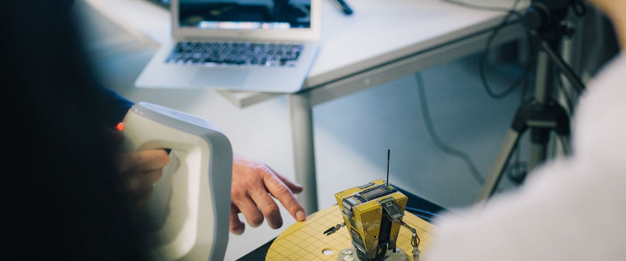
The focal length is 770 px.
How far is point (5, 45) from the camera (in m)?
0.71
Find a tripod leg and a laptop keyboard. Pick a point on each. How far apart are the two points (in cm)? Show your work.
Tripod leg: pixel (499, 165), depth ≈ 174.3 cm
Laptop keyboard: pixel (234, 54), depth ≈ 155.7 cm
Difference across the image ≈ 62.6 cm
Depth difference = 174.3 − 155.7 = 18.6 cm
Straight-line distance = √(difference across the image² + depth difference²) = √(62.6² + 18.6²) = 65.3 cm
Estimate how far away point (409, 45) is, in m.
1.59
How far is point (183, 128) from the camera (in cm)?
92.8
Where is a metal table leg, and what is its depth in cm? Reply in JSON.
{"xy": [303, 148], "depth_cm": 156.7}
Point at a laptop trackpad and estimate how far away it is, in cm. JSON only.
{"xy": [219, 77], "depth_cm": 149.2}
